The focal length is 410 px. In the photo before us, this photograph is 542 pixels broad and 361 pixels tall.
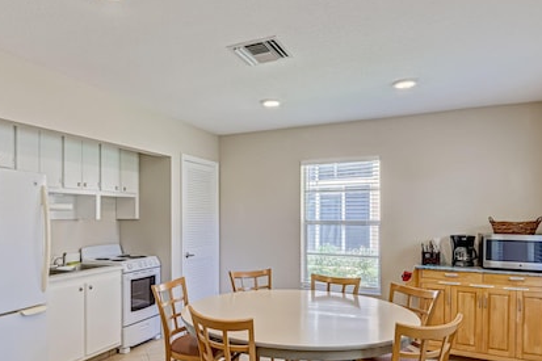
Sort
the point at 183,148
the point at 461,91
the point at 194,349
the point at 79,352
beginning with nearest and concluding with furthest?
the point at 194,349 → the point at 79,352 → the point at 461,91 → the point at 183,148

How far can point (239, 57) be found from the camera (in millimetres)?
2859

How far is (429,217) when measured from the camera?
456 centimetres

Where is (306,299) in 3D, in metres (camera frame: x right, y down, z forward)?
(0.25, 0.90, 3.09)

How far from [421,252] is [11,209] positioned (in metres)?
3.85

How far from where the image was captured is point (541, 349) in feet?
12.4

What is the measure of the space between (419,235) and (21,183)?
3.83 meters

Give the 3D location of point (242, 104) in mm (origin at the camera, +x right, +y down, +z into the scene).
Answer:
(-298, -729, 4039)

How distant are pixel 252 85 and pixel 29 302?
2392 mm

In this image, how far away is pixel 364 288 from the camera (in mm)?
4714

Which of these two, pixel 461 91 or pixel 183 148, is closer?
pixel 461 91

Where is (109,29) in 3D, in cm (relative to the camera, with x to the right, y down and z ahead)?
(-95, -88, 237)

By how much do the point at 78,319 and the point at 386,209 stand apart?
11.0 feet

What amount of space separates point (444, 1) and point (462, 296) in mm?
2763

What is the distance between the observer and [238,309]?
9.00 ft

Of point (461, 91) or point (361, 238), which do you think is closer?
point (461, 91)

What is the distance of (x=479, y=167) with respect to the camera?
4.46 m

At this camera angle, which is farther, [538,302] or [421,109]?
[421,109]

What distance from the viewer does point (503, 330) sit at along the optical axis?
12.7 ft

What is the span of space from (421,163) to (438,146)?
0.76ft

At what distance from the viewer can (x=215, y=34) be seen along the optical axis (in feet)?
8.25

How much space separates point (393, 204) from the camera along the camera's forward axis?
4692mm

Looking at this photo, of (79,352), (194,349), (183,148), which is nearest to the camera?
(194,349)
